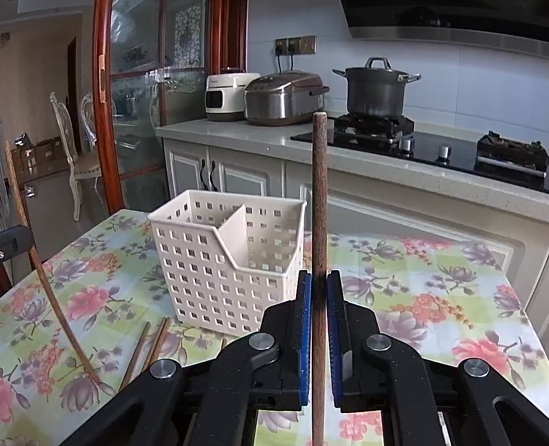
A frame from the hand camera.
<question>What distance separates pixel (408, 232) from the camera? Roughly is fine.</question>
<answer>approximately 71 centimeters</answer>
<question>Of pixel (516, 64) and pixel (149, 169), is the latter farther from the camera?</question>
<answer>yes</answer>
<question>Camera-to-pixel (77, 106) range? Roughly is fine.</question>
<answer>approximately 415 centimeters</answer>
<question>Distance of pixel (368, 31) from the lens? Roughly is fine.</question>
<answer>approximately 101 centimeters</answer>
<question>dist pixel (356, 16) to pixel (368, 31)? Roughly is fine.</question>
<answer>approximately 8 centimeters</answer>
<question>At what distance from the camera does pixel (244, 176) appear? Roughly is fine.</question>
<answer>approximately 105 centimeters</answer>
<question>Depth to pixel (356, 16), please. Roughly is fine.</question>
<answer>approximately 98 centimeters</answer>
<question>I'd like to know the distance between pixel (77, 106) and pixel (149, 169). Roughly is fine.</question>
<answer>approximately 398 centimeters</answer>
